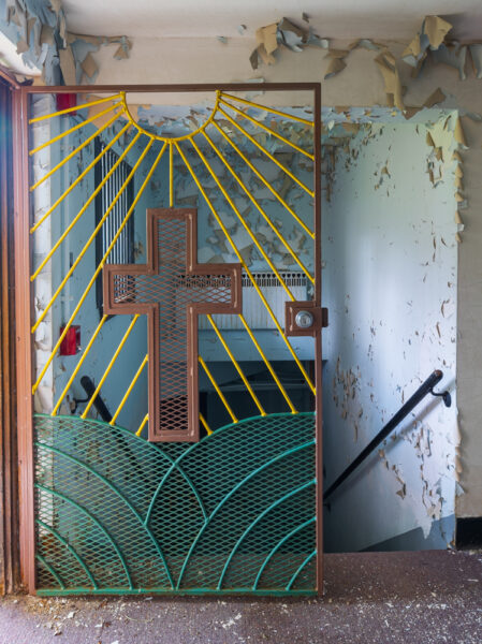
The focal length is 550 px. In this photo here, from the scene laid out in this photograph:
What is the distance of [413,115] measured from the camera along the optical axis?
7.75 ft

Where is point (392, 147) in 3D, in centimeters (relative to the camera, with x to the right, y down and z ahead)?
(90, -104, 331)

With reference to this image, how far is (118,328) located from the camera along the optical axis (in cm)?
369

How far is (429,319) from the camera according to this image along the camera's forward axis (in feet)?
8.98

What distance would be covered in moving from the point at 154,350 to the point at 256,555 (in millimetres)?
873

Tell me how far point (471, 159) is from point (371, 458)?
2089mm

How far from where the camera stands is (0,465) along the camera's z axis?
6.57ft

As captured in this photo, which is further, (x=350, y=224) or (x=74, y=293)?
(x=350, y=224)

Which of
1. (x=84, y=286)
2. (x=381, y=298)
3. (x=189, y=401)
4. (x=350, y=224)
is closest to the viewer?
(x=189, y=401)

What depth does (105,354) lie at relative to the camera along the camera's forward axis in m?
3.26

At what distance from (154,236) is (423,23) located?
137 cm

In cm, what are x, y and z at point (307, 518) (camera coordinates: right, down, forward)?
(26, 76, 213)

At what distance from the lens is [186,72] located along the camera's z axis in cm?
228

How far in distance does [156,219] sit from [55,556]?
1.30 meters

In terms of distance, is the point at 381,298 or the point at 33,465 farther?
the point at 381,298

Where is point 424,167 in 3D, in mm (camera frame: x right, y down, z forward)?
(914, -767, 2758)

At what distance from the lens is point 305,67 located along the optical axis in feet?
7.52

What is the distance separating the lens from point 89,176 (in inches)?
111

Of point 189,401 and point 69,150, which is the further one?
point 69,150

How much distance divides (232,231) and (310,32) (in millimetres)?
2862

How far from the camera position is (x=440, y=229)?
8.47 ft

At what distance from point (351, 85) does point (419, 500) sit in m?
2.05

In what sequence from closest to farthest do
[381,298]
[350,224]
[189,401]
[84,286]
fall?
[189,401], [84,286], [381,298], [350,224]
